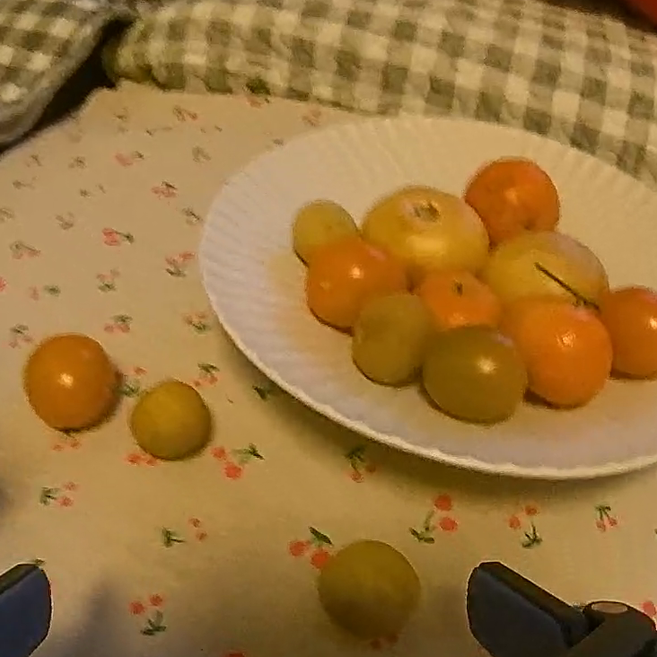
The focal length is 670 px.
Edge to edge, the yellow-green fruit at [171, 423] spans 2.6 cm.
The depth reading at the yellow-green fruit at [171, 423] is 21.4 cm.
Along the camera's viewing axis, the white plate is 18.4 cm out.
